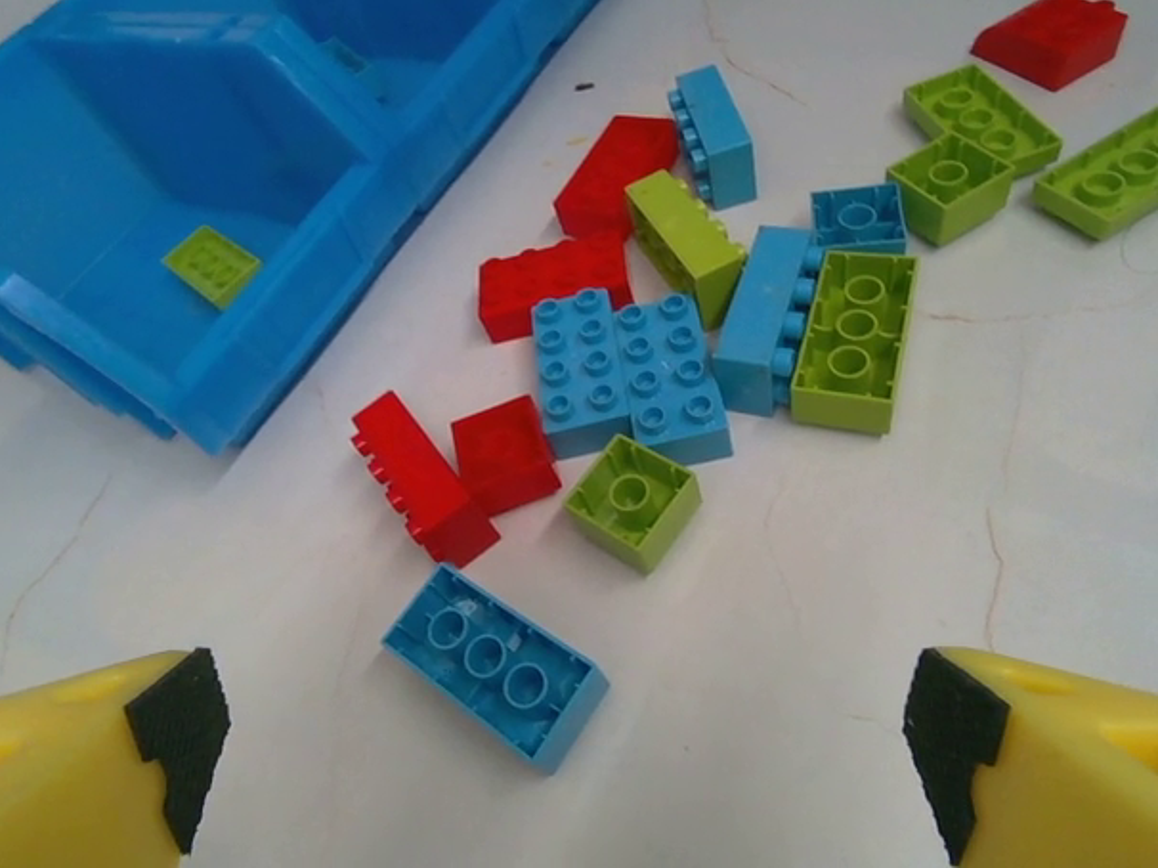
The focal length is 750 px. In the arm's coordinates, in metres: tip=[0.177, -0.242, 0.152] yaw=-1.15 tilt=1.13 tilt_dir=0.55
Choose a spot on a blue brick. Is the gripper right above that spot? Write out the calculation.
Blue brick: pixel (514, 677)
Where the gripper would land: (701, 847)
Offset right in the picture ≈ -0.046 m
Offset up in the picture ≈ 0.042 m
Picture right, in the arm's axes = (cos(yaw), sin(yaw)) = (cos(-1.15), sin(-1.15)) = (0.408, -0.913)
Picture up, in the arm's axes = (-sin(yaw), cos(yaw)) = (0.913, 0.408)
Move = offset right × picture right + offset up × picture up = -0.046 × (0.408, -0.913) + 0.042 × (0.913, 0.408) = (0.020, 0.059) m
New position = tip + move = (0.177, -0.242) + (0.020, 0.059) = (0.197, -0.183) m
Length of the move = √(0.020² + 0.059²) = 0.062 m
Lined up (within 0.02 m)? 0.062 ≥ 0.02, so no
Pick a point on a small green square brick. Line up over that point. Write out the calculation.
Small green square brick: pixel (633, 503)
Where the gripper would land: (701, 847)
Offset right in the picture ≈ -0.009 m
Offset up in the picture ≈ 0.100 m
Picture right, in the arm's axes = (cos(yaw), sin(yaw)) = (cos(-1.15), sin(-1.15)) = (0.408, -0.913)
Picture up, in the arm's axes = (-sin(yaw), cos(yaw)) = (0.913, 0.408)
Move = offset right × picture right + offset up × picture up = -0.009 × (0.408, -0.913) + 0.100 × (0.913, 0.408) = (0.088, 0.049) m
New position = tip + move = (0.177, -0.242) + (0.088, 0.049) = (0.265, -0.193) m
Length of the move = √(0.088² + 0.049²) = 0.101 m
Lined up before the move (within 0.02 m)? 0.101 ≥ 0.02, so no
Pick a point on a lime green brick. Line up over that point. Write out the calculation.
Lime green brick: pixel (685, 241)
Where the gripper would land: (701, 847)
Offset right in the picture ≈ 0.024 m (as if seen from straight overhead; perspective puts the point's pixel left of the landing spot)
Offset up in the picture ≈ 0.195 m
Picture right, in the arm's axes = (cos(yaw), sin(yaw)) = (cos(-1.15), sin(-1.15)) = (0.408, -0.913)
Picture up, in the arm's axes = (-sin(yaw), cos(yaw)) = (0.913, 0.408)
Move = offset right × picture right + offset up × picture up = 0.024 × (0.408, -0.913) + 0.195 × (0.913, 0.408) = (0.188, 0.058) m
New position = tip + move = (0.177, -0.242) + (0.188, 0.058) = (0.365, -0.184) m
Length of the move = √(0.188² + 0.058²) = 0.197 m
Lined up before the move (within 0.02 m)? 0.197 ≥ 0.02, so no
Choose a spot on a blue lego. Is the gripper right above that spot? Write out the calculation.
Blue lego: pixel (765, 322)
Where the gripper would land: (701, 847)
Offset right in the picture ≈ 0.045 m
Offset up in the picture ≈ 0.149 m
Picture right, in the arm's axes = (cos(yaw), sin(yaw)) = (cos(-1.15), sin(-1.15)) = (0.408, -0.913)
Picture up, in the arm's axes = (-sin(yaw), cos(yaw)) = (0.913, 0.408)
Move = offset right × picture right + offset up × picture up = 0.045 × (0.408, -0.913) + 0.149 × (0.913, 0.408) = (0.154, 0.020) m
New position = tip + move = (0.177, -0.242) + (0.154, 0.020) = (0.331, -0.222) m
Length of the move = √(0.154² + 0.020²) = 0.155 m
Lined up (within 0.02 m)? 0.155 ≥ 0.02, so no
